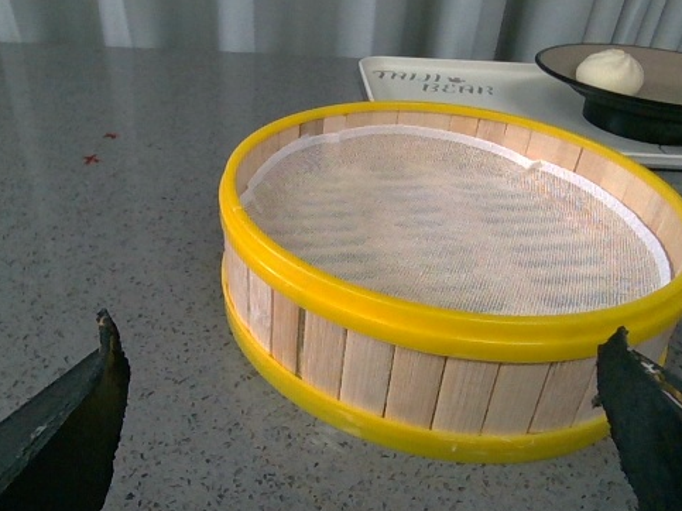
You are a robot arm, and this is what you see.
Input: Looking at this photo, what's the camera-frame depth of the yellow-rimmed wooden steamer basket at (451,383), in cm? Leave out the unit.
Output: 19.0
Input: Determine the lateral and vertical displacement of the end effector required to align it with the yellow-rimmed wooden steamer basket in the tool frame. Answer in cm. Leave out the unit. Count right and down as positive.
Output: [4.0, 6.7]
